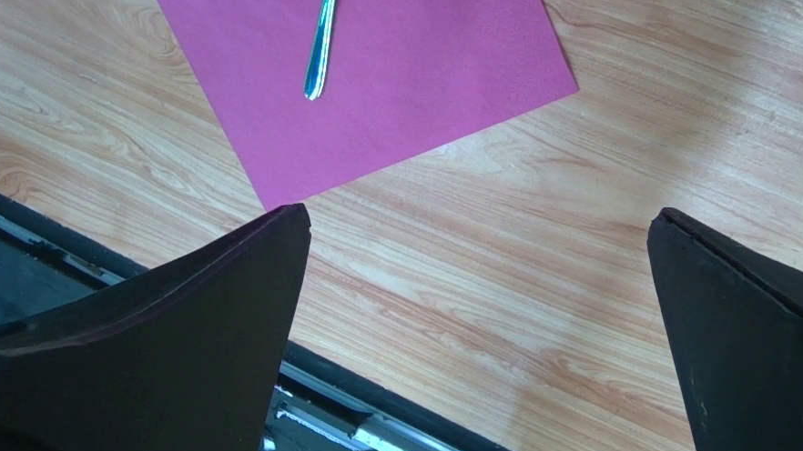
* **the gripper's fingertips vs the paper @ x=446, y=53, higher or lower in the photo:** lower
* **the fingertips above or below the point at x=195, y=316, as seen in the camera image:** above
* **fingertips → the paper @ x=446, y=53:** 0.154 meters
